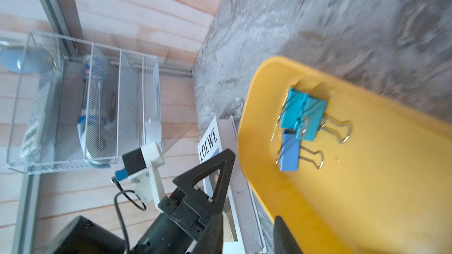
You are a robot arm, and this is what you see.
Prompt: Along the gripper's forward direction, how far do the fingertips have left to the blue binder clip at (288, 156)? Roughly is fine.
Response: Around 14 centimeters forward.

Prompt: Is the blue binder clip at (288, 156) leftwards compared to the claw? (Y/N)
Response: N.

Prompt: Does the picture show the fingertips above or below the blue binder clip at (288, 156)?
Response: In the picture, the fingertips are below the blue binder clip at (288, 156).

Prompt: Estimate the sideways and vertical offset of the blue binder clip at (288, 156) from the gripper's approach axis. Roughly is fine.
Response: The gripper should go 5 centimeters right and 6 centimeters down.

